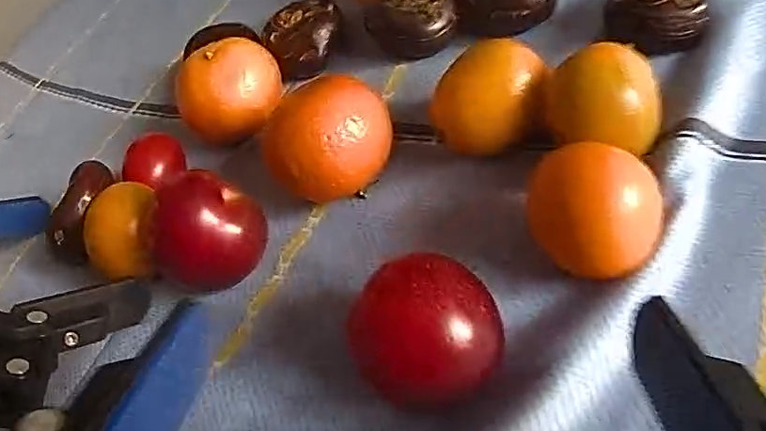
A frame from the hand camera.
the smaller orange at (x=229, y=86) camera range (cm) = 22.3
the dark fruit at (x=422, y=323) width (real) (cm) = 3.6
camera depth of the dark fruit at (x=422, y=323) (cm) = 12.4
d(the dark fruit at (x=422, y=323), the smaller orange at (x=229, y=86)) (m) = 0.141
